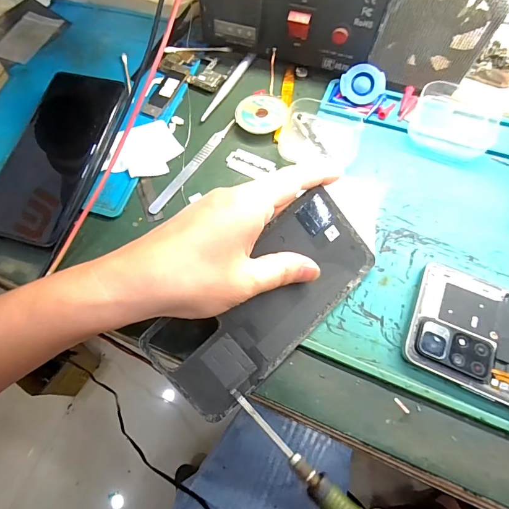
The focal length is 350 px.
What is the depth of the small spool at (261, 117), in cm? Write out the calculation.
Edge pixels: (234, 113), (288, 113)
Actual span ≈ 4.9 cm
Apparent span = 288 - 234 = 54 px
Depth = focal length * actual span / apparent span = 350 * 4.9 / 54 = 31.8 cm
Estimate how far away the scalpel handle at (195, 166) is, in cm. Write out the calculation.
Edge pixels: (234, 119), (149, 214)
Actual span ≈ 11.0 cm
Apparent span = sqrt((234 - 149)^2 + (214 - 119)^2) = 127 px
Depth = focal length * actual span / apparent span = 350 * 11.0 / 127 = 30.3 cm
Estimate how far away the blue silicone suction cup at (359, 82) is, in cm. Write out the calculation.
Edge pixels: (339, 84), (386, 84)
Actual span ≈ 4.2 cm
Apparent span = 386 - 339 = 47 px
Depth = focal length * actual span / apparent span = 350 * 4.2 / 47 = 31.3 cm
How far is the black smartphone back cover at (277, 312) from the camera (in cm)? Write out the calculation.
Edge pixels: (163, 375), (346, 208)
Actual span ≈ 16.4 cm
Apparent span = sqrt((346 - 163)^2 + (375 - 208)^2) = 248 px
Depth = focal length * actual span / apparent span = 350 * 16.4 / 248 = 23.1 cm
